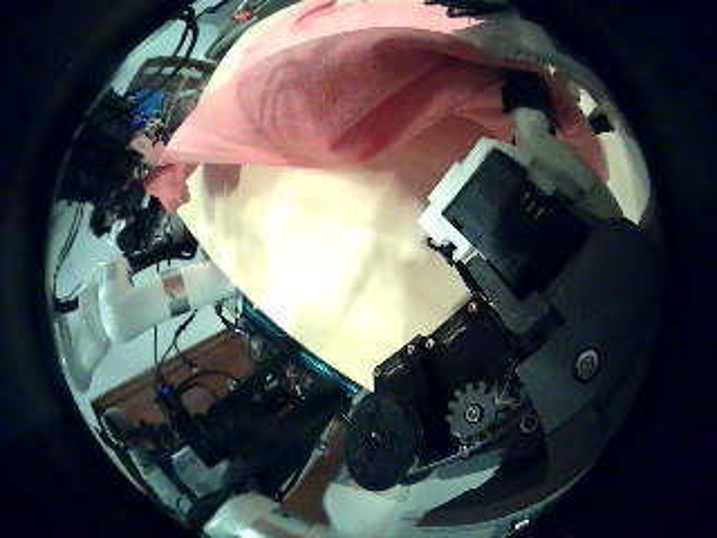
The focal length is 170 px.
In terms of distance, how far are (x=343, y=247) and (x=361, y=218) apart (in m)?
0.033

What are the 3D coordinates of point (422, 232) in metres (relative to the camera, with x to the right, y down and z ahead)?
(0.055, -0.026, 0.127)

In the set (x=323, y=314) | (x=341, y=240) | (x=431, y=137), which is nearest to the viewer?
(x=431, y=137)

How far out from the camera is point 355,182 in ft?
0.470

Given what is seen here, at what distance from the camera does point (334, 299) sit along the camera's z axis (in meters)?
0.180

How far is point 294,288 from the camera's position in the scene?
20.2 cm

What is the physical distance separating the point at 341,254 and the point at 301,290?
0.074m

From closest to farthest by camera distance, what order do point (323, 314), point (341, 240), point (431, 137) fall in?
1. point (431, 137)
2. point (341, 240)
3. point (323, 314)

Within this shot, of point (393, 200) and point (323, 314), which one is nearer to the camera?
point (393, 200)

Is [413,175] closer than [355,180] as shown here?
Yes

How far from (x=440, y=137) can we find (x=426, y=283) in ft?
0.402

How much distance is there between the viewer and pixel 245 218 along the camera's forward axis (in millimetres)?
218

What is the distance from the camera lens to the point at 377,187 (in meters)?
0.136

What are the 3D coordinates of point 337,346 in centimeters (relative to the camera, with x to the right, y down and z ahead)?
(-1.9, 10.0, 19.5)

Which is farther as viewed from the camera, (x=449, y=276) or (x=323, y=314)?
(x=323, y=314)

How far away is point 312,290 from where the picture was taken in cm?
19.0

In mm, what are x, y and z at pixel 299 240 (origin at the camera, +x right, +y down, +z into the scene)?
(-60, -26, 183)

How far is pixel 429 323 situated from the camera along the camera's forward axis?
0.468 ft

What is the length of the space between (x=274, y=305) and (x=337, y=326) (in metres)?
0.105

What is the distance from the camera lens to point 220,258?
0.277 metres

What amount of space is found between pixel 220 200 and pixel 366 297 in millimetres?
300

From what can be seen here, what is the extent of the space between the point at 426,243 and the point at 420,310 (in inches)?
2.39

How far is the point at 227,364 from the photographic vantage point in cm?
105.9
